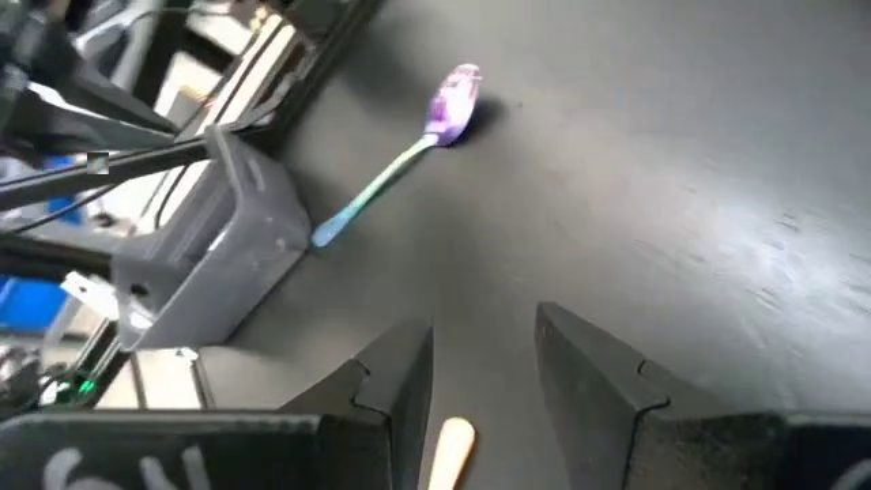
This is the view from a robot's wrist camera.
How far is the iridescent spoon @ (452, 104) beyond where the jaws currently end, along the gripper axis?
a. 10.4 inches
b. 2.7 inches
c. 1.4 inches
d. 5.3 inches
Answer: a. 10.4 inches
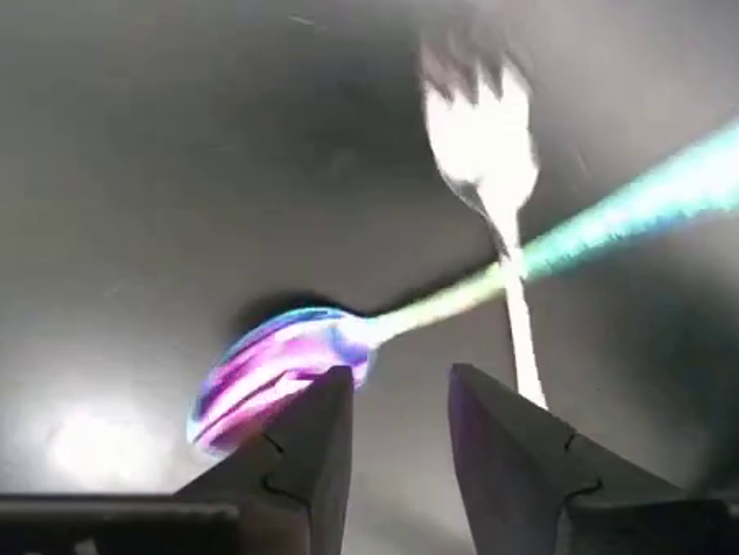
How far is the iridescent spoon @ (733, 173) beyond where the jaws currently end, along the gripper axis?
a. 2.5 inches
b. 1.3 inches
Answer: a. 2.5 inches
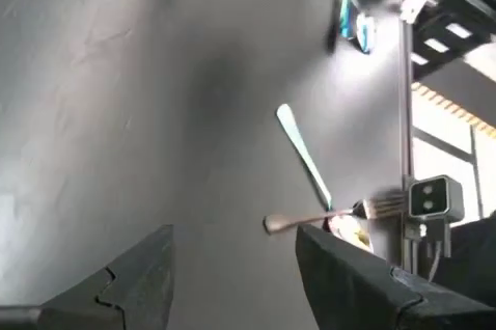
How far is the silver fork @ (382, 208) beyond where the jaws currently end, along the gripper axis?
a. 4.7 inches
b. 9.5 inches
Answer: b. 9.5 inches
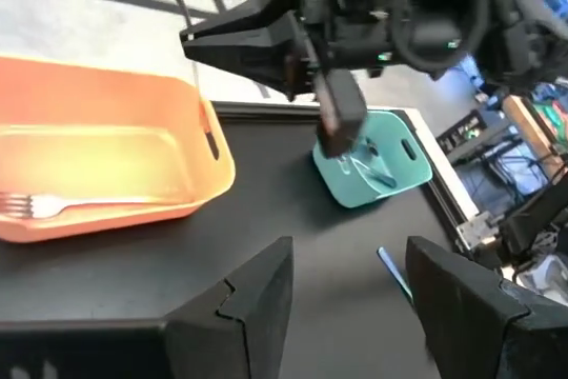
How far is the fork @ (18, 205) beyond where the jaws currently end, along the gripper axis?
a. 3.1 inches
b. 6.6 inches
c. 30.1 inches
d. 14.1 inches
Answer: b. 6.6 inches
